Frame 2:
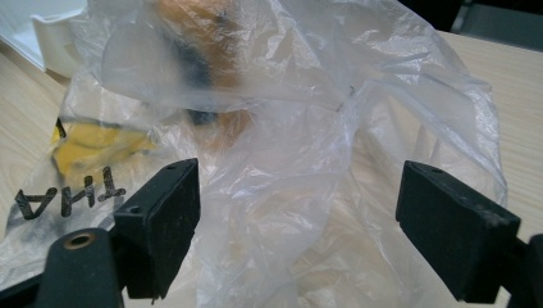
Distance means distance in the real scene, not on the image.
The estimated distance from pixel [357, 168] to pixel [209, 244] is 0.132 m.
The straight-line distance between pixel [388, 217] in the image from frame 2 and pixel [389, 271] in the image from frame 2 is 0.037 m.
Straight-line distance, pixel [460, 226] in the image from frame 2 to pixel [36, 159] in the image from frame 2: 0.322 m.
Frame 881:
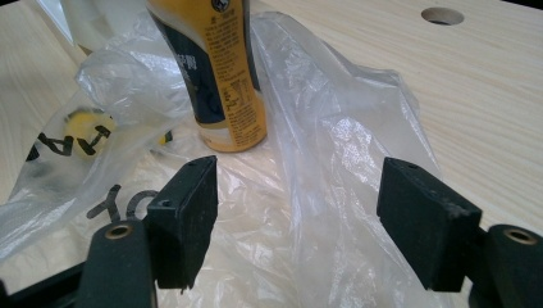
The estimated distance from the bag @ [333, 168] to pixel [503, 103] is 0.183 m.
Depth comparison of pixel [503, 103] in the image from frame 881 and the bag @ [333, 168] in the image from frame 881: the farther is pixel [503, 103] in the image from frame 881.
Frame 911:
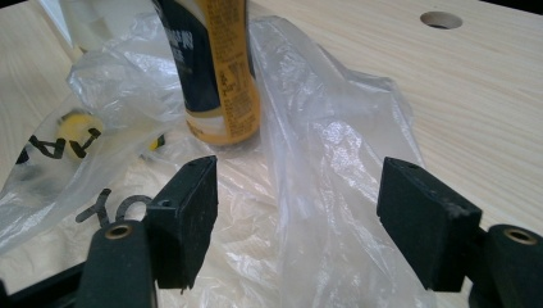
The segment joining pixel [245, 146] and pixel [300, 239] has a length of 0.087 m.
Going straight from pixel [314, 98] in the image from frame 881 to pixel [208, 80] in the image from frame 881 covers 0.074 m.
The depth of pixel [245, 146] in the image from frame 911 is 0.224 m.
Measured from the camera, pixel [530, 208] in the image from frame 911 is 0.181 m away.
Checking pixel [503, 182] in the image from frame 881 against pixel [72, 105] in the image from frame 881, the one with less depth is pixel [503, 182] in the image from frame 881.
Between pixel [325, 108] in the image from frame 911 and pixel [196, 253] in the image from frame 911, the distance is 0.145 m.
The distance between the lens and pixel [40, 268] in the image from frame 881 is 0.178 m.
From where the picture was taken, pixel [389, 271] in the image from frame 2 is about 0.173 m away.
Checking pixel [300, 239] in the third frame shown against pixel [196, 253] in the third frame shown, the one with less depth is pixel [196, 253] in the third frame shown.
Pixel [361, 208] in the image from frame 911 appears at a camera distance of 0.167 m.
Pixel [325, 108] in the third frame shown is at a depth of 0.196 m.
